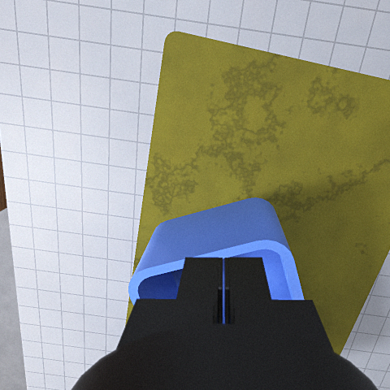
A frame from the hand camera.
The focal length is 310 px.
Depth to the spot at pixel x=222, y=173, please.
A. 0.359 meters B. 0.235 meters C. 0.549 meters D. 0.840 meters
B.
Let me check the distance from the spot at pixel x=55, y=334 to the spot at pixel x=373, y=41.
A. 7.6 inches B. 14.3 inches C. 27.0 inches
B.
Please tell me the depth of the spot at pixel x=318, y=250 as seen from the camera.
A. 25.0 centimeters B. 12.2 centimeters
A.
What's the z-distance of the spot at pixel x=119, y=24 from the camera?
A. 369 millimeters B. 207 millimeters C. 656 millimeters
B.
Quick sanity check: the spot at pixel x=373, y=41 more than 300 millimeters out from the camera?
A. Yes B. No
B.
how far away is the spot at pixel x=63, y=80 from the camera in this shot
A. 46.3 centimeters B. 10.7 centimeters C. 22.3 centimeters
C.
